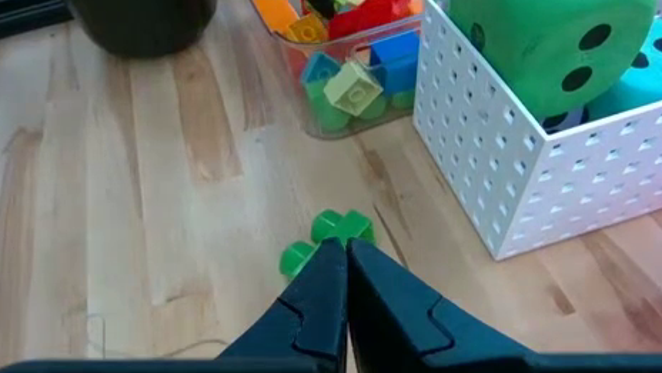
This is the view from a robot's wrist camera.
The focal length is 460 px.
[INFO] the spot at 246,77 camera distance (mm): 465
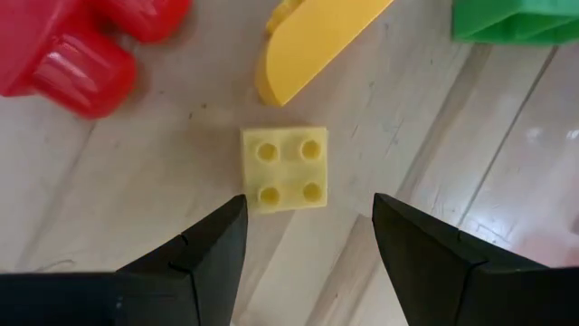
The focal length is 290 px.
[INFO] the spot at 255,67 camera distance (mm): 121
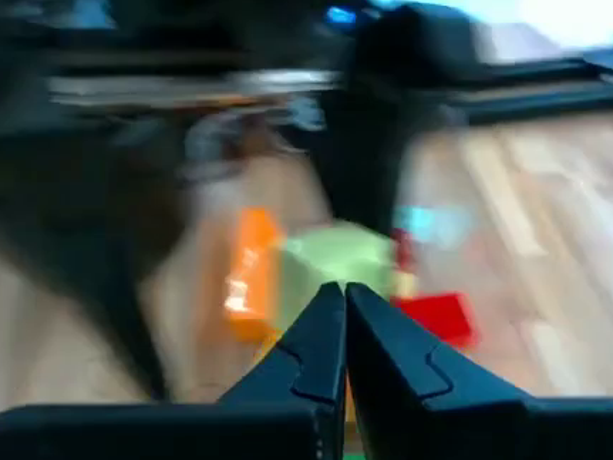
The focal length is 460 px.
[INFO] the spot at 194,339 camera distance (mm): 324
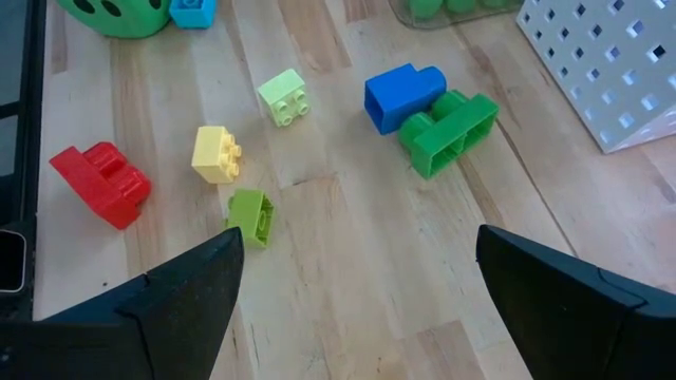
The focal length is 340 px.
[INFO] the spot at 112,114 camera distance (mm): 296
